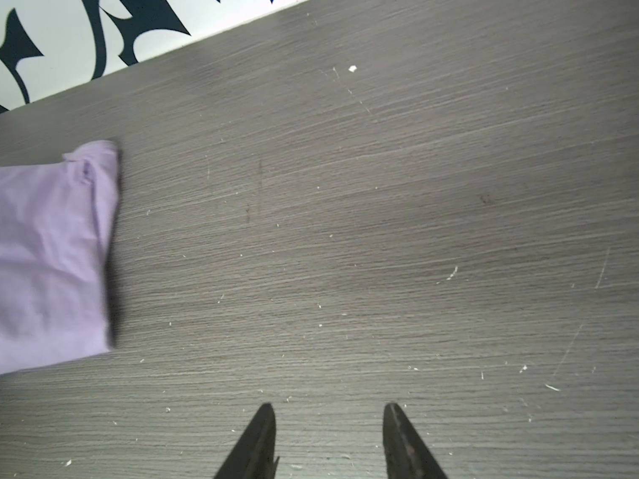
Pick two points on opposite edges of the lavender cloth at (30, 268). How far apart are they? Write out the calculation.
Real size ≈ 25.1 cm
Endpoints: (30, 165), (30, 367)
Size in pixels = 367 - 165 = 202 px
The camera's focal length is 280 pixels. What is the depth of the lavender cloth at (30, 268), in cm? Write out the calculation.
Depth = focal length × real size / size in pixels = 280 × 25.1 / 202 = 34.8 cm
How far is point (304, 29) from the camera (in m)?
0.32
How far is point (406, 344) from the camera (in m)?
0.21
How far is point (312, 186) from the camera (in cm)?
26.5
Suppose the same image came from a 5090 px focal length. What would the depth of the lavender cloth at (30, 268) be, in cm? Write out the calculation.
Depth = focal length × real size / size in pixels = 5090 × 25.1 / 202 = 632.5 cm
